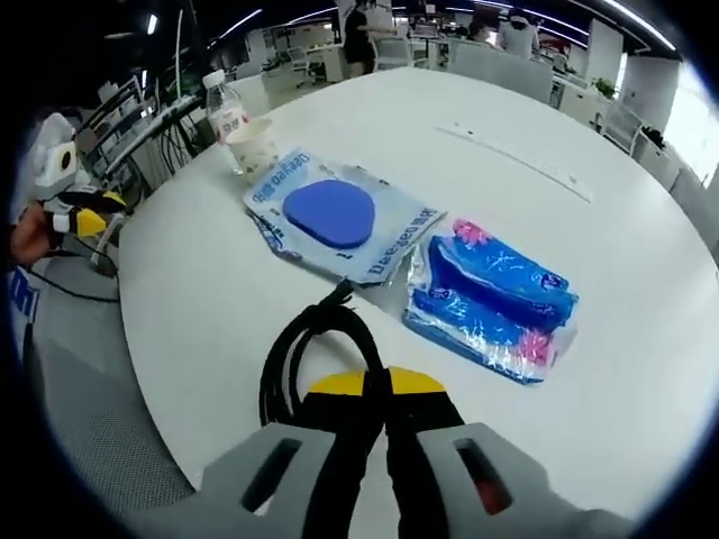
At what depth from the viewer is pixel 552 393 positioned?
12.4 cm

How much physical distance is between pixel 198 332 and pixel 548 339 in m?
0.307

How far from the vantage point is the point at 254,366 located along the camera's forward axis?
0.161 m

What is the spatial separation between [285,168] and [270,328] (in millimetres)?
193

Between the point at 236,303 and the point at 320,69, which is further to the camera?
the point at 320,69

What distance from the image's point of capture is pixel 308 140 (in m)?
0.359

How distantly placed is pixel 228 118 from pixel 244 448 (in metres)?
0.359

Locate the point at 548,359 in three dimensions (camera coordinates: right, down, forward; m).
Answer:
(0.136, 0.074, 0.132)

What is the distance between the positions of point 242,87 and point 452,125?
1.926 metres

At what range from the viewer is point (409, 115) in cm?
39.5

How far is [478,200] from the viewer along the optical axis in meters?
0.243

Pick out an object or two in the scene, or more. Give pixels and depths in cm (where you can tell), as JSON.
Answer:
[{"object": "floppy cable", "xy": [298, 359]}, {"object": "pouch", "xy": [338, 219], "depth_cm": 22.5}]

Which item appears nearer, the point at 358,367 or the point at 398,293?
the point at 358,367

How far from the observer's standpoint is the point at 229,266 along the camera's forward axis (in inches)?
8.64

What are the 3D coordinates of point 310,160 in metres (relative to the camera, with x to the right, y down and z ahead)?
(-0.075, -0.133, 0.280)

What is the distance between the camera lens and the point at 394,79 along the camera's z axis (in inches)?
24.03

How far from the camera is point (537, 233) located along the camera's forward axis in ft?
0.693

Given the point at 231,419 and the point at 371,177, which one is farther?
the point at 371,177
